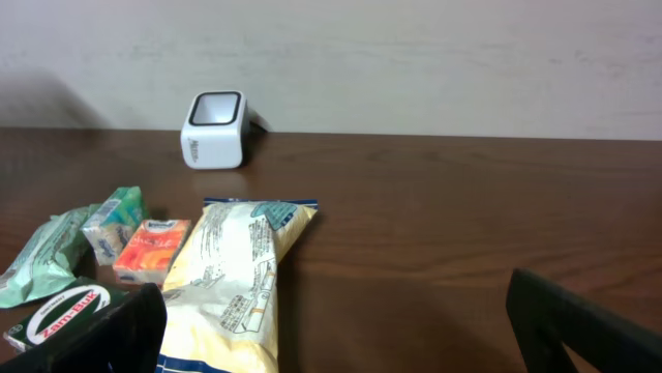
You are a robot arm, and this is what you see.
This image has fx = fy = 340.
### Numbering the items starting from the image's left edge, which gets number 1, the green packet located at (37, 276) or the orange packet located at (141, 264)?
the green packet

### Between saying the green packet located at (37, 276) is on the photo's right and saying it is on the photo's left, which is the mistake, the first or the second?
the first

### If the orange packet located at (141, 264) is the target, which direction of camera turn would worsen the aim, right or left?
right

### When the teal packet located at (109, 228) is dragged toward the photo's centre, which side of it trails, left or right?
left

